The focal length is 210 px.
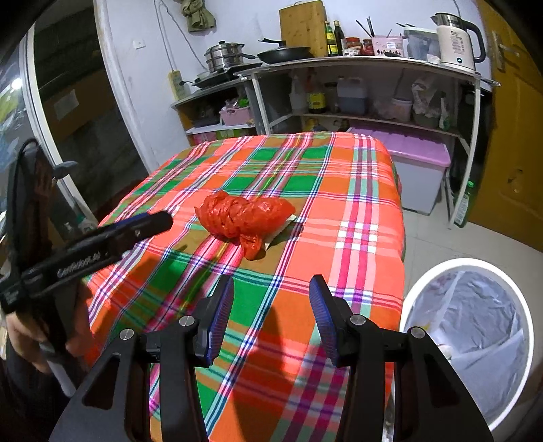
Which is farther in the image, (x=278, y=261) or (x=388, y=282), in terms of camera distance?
(x=278, y=261)

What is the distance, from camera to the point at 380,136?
84.8 cm

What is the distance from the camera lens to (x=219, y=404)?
4.47 inches

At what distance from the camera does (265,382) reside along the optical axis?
0.124m

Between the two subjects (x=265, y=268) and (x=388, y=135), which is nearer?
(x=265, y=268)

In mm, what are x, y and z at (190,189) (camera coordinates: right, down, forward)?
(-153, -75, 375)

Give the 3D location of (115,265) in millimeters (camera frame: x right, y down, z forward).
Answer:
(-244, 59, 260)

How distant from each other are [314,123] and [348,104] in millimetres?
285

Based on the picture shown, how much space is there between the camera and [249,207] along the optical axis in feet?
0.670

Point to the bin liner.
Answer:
(475, 323)

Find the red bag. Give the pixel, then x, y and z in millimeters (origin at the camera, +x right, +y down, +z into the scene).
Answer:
(243, 218), at (-27, -10, 205)

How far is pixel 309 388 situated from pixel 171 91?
163.6 centimetres

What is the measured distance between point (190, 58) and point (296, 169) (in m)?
1.580

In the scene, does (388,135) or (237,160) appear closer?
(237,160)

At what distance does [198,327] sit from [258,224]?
136mm

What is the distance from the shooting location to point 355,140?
38.2 cm

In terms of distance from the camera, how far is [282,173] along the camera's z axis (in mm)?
345

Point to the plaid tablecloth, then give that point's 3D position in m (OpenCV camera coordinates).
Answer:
(305,190), at (0.051, -0.053, 0.291)

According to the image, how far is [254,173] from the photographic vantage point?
0.367 meters

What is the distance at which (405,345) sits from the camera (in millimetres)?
61
